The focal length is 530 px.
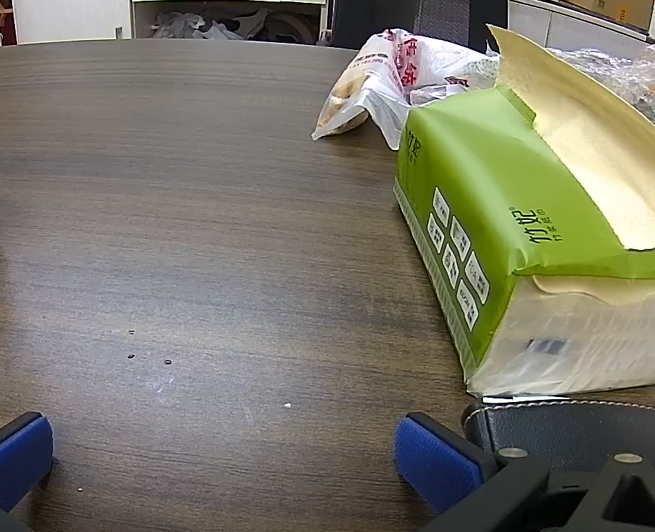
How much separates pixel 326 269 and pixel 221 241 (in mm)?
49

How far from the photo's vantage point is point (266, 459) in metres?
0.147

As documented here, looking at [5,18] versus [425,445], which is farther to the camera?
[5,18]

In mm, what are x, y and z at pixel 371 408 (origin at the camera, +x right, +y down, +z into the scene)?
(15, 45, 168)

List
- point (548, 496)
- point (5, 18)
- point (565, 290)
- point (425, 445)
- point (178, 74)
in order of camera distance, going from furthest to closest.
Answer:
point (5, 18)
point (178, 74)
point (565, 290)
point (425, 445)
point (548, 496)

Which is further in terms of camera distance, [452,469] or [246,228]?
[246,228]

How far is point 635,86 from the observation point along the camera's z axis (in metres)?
0.171

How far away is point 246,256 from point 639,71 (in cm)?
18.3

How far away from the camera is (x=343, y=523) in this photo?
0.133 meters

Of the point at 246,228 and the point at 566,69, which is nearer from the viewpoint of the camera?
the point at 566,69

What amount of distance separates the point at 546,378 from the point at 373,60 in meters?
0.250

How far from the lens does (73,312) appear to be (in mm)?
184

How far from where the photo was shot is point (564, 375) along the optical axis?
173 millimetres

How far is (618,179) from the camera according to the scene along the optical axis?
0.558ft

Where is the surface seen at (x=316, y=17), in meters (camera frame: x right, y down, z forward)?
(-0.009, -0.786, 1.567)

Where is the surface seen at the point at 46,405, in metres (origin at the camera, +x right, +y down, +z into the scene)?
(-0.088, 0.044, 0.148)

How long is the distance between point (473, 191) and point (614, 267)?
5.7 centimetres

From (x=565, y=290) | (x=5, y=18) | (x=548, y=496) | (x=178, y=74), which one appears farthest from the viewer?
(x=5, y=18)

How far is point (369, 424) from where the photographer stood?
16.2cm

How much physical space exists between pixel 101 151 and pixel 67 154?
0.021 meters

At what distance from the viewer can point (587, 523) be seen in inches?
2.64

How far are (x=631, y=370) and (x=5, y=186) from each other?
317 millimetres

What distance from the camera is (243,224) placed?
247 mm
